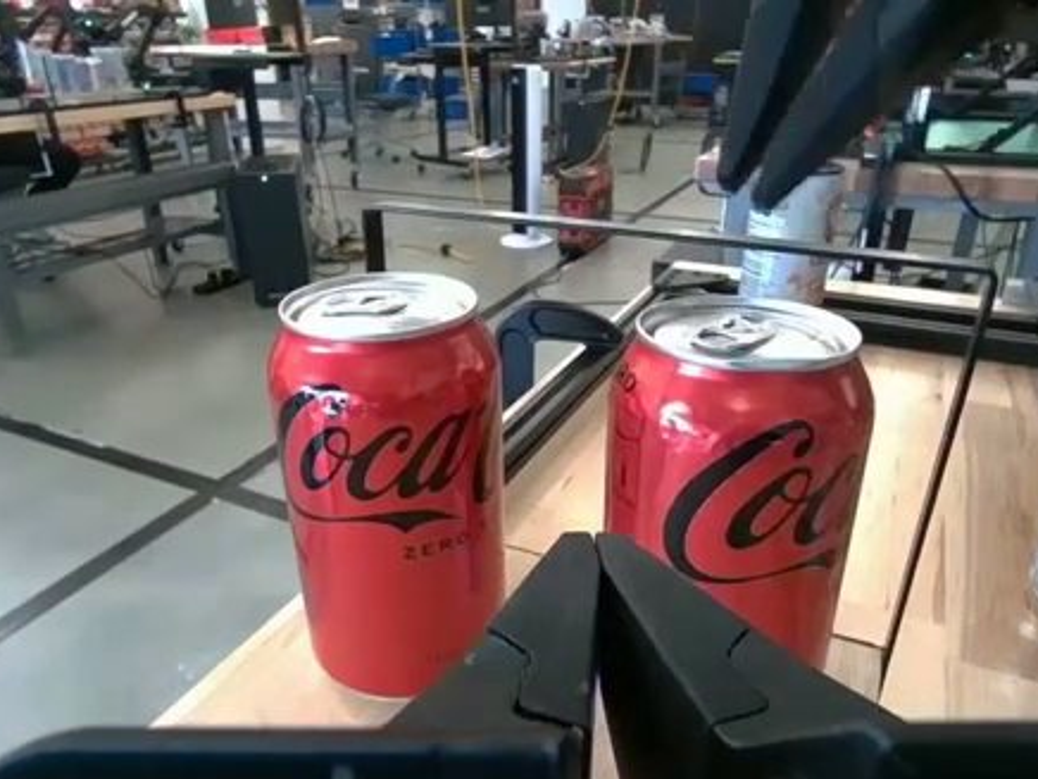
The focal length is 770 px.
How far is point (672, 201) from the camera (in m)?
4.909
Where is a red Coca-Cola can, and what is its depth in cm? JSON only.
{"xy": [386, 358], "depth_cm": 19.2}
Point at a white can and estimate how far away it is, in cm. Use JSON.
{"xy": [784, 275], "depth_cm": 51.4}
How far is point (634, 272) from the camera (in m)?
3.759
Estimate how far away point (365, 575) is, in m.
0.218
